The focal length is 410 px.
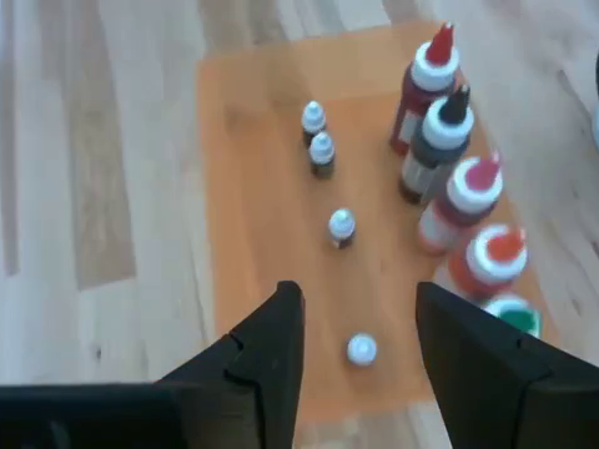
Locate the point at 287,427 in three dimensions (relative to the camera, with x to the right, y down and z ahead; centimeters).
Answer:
(-0.2, 4.1, 8.1)

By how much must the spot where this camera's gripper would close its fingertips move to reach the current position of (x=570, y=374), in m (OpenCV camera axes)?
(0.023, 0.003, -0.051)

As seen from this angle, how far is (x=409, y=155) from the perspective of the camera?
0.899 feet

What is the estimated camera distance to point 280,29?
1.262ft

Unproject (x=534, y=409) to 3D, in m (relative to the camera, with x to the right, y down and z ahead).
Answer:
(0.033, 0.026, 0.054)

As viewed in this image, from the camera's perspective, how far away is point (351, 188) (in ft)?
1.059

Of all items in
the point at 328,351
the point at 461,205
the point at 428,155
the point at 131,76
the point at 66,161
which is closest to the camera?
the point at 461,205

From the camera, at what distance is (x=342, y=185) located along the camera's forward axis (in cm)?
32.5

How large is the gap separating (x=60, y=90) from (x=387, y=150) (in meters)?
0.298

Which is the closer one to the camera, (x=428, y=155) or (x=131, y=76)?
(x=428, y=155)

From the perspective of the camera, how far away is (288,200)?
0.323 metres

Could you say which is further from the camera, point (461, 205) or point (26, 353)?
point (26, 353)

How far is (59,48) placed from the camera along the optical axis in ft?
1.292

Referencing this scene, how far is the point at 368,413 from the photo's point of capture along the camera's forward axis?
266 mm

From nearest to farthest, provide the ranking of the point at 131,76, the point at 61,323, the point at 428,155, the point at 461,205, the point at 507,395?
the point at 507,395, the point at 461,205, the point at 428,155, the point at 61,323, the point at 131,76

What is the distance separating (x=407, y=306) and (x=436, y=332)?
0.208 m

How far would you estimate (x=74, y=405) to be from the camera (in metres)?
0.037

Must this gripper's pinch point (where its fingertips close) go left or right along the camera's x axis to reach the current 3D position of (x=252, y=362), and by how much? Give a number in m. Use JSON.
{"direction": "left", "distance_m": 0.024}

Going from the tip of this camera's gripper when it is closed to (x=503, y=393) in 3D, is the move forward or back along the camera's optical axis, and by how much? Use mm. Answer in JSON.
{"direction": "back", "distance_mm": 46}

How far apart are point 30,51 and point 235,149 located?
0.752 feet

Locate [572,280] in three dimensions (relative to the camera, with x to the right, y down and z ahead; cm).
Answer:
(20.1, 4.1, 28.6)

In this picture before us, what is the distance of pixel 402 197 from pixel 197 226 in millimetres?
162

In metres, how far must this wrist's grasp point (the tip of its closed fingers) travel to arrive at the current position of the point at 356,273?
0.193

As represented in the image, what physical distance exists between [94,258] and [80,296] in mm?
29

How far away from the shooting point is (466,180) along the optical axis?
21.1 centimetres

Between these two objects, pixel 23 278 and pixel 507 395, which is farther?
pixel 23 278

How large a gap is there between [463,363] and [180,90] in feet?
1.163
